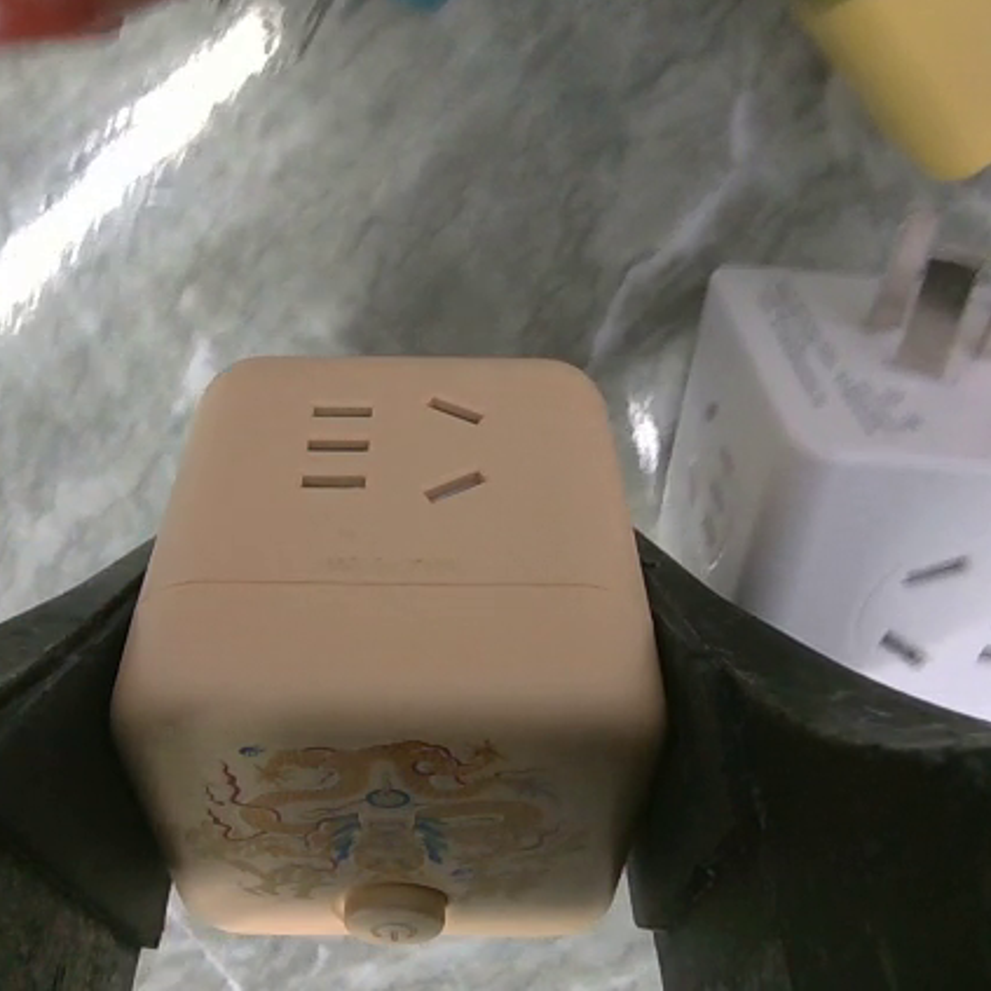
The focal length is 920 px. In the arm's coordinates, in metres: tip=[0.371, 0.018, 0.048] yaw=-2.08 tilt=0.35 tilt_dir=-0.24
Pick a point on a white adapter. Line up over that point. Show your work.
White adapter: at (912, 500)
Going straight down, the gripper lands at: (405, 538)
Error right in the picture: about 0.066 m
Error up in the picture: about 0.027 m
Picture right, in the arm's axes = (cos(yaw), sin(yaw)) = (cos(-2.08), sin(-2.08)) = (-0.487, -0.873)
Picture up, in the arm's axes = (-sin(yaw), cos(yaw)) = (0.873, -0.487)
Move = error right * picture right + error up * picture up = 0.066 * (-0.487, -0.873) + 0.027 * (0.873, -0.487) = (-0.009, -0.071) m
Target = tip + move = (0.371, 0.018) + (-0.009, -0.071) = (0.362, -0.053) m
Distance to move = sqrt((-0.009)^2 + (-0.071)^2) = 0.072 m
Already lined up (within 0.02 m)? 0.072 >= 0.02, so no
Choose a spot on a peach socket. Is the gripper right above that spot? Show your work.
Peach socket: at (385, 664)
Going straight down, the gripper lands at: (405, 538)
Error right in the picture: about 0.006 m (measured in the arm's xy plane; from this camera angle, the point appears left of the landing spot)
Error up in the picture: about 0.025 m (measured in the arm's xy plane; from this camera angle, the point appears below the landing spot)
Picture right, in the arm's axes = (cos(yaw), sin(yaw)) = (cos(-2.08), sin(-2.08)) = (-0.487, -0.873)
Picture up, in the arm's axes = (-sin(yaw), cos(yaw)) = (0.873, -0.487)
Move = error right * picture right + error up * picture up = 0.006 * (-0.487, -0.873) + 0.025 * (0.873, -0.487) = (0.019, -0.017) m
Target = tip + move = (0.371, 0.018) + (0.019, -0.017) = (0.390, 0.001) m
Distance to move = sqrt(0.019^2 + (-0.017)^2) = 0.025 m
Lined up (within 0.02 m)? 0.025 >= 0.02, so no
